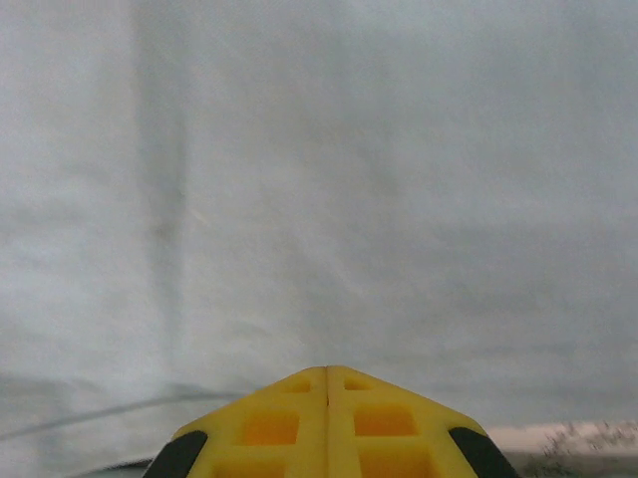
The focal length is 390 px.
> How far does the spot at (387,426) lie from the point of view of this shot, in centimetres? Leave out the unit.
7.2
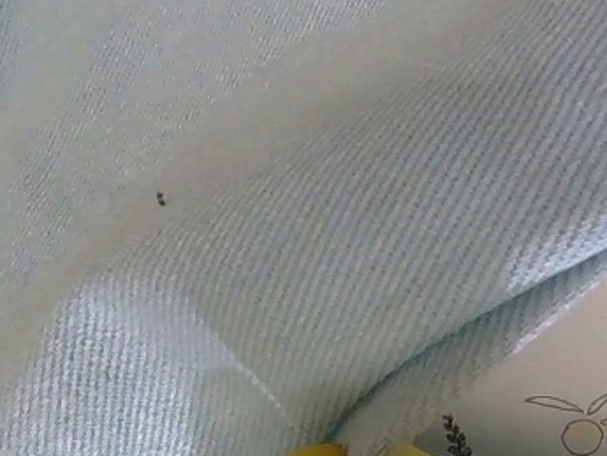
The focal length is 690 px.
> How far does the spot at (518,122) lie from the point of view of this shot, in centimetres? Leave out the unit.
10.1
